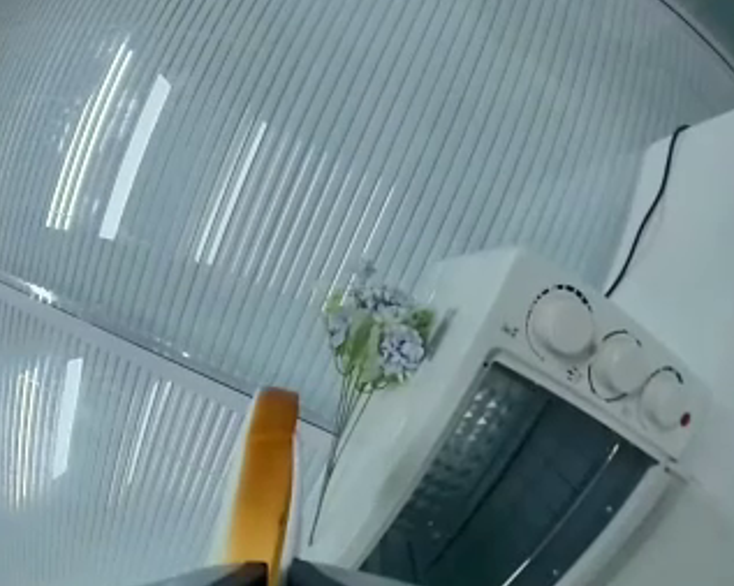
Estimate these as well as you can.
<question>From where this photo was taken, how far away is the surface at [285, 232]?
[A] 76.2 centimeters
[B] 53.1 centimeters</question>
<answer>B</answer>
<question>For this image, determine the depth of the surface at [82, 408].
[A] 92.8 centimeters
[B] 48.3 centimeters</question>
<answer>B</answer>
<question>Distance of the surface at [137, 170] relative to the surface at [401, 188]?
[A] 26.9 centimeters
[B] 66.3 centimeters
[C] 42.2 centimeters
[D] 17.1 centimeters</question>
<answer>C</answer>
